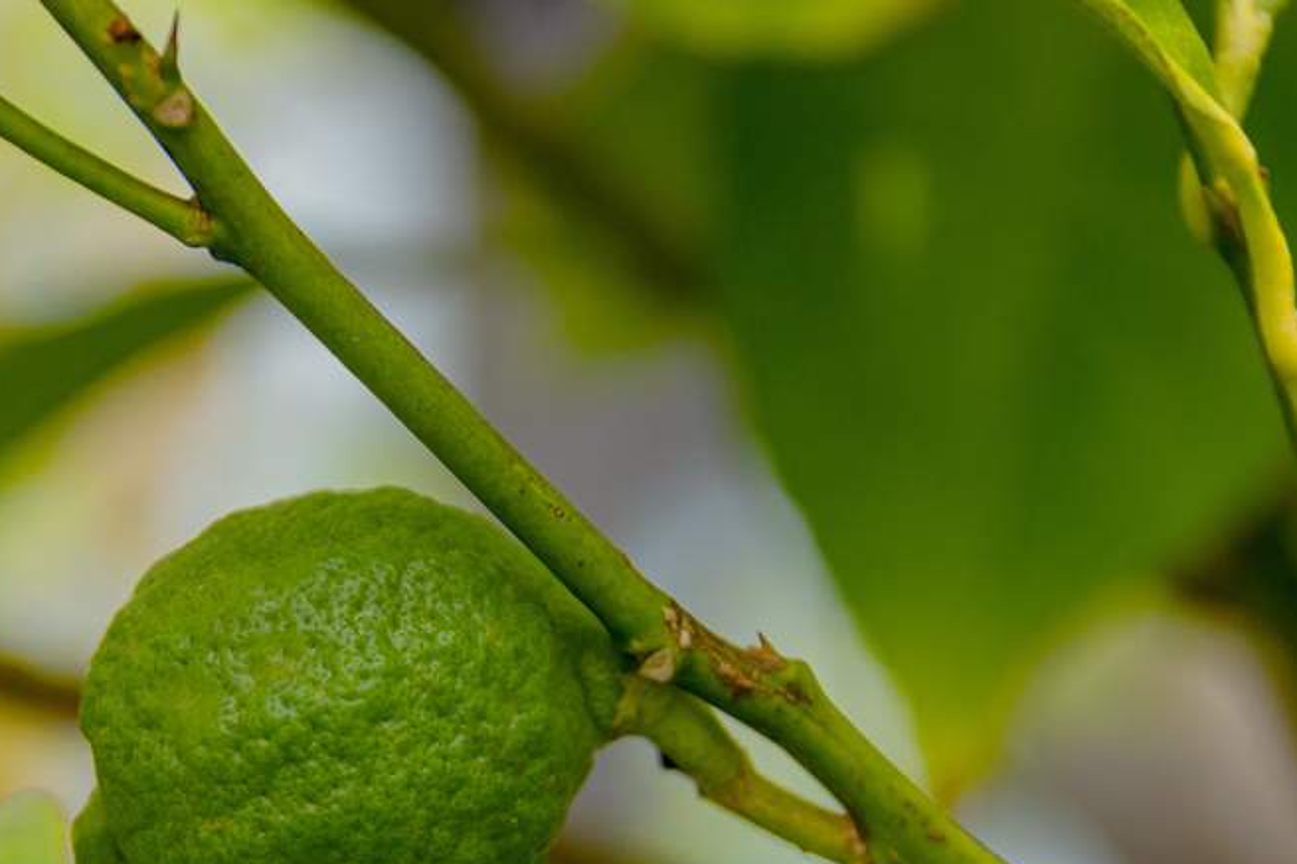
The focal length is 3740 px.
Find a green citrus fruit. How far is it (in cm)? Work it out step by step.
Location: (337, 732)
Edges: (80, 851), (588, 617)
Apparent size = sqrt((588 - 80)^2 + (851 - 617)^2) = 559 px
Real size: about 4.2 cm
Distance from the camera = focal length * real size / apparent size = 3740 * 4.2 / 559 = 28.1 cm
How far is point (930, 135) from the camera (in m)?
0.423
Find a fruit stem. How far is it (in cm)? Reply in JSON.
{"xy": [738, 776], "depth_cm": 28.1}
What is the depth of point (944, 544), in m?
0.419
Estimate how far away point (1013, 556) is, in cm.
41.8
